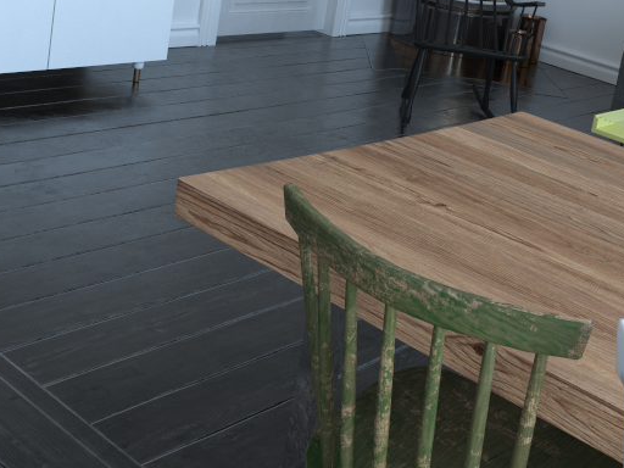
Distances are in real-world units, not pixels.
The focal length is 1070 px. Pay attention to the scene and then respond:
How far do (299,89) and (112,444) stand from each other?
298 cm

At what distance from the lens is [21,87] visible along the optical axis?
448 centimetres

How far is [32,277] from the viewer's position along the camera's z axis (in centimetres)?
295

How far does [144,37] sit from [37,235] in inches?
65.6

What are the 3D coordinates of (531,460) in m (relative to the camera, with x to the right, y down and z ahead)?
(0.33, 0.33, 1.65)

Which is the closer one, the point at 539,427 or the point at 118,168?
the point at 539,427

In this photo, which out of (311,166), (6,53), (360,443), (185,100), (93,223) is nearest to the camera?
(360,443)

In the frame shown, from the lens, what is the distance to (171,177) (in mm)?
3767

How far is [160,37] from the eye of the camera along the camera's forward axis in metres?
4.69

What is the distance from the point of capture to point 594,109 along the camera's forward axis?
221 inches

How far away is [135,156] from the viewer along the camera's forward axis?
3.91 m

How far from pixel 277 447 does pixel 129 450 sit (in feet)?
0.99

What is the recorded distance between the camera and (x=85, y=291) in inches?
115

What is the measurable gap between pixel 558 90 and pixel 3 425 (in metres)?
4.24

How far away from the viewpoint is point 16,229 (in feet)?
10.5

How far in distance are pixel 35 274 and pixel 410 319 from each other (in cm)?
174

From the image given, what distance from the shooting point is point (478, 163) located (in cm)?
204

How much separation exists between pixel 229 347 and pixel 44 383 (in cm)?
46

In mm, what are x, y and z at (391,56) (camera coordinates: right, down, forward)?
(451, -1000, 6053)

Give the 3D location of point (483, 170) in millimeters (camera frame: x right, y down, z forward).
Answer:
(320, -117, 2006)

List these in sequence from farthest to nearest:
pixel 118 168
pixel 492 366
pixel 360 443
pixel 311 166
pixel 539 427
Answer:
pixel 118 168, pixel 311 166, pixel 539 427, pixel 360 443, pixel 492 366

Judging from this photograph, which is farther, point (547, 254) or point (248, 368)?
point (248, 368)

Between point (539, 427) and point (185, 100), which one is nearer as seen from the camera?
point (539, 427)
